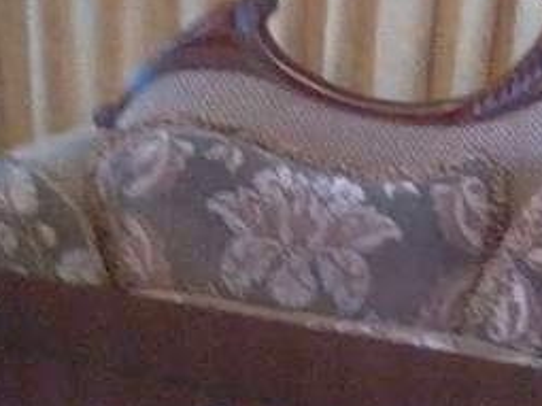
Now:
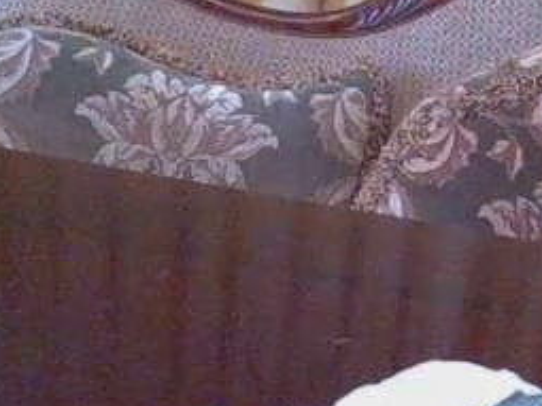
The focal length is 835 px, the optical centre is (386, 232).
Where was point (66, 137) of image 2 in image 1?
[199, 232]
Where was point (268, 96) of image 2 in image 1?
[389, 188]
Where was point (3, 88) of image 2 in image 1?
[141, 187]
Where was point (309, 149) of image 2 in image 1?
[431, 240]
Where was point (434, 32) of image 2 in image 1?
out of view
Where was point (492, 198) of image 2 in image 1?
out of view
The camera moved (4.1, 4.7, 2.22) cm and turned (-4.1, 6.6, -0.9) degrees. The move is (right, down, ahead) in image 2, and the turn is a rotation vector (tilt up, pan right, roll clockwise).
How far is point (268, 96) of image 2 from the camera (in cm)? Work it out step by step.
In image 1: (389, 188)
Lens distortion: small
Without the rotation = (389, 188) rotated by (4.1, -6.6, 0.9) degrees = (293, 127)
Disparity in y = 127 − 96 = 31 px
Pixels from centre = 127 − 232 = -105 px
Depth = (focal length × move down − pixels from centre × move ahead) / disparity = (835 × 4.7 − (-105) × 2.22) / 31 = (3924.5 − (-233.1)) / 31 = 4157.6 / 31 = 134.1 cm
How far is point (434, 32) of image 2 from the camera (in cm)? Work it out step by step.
In image 1: out of view, so can't triangulate
Estimated depth ≈ 146.4 cm
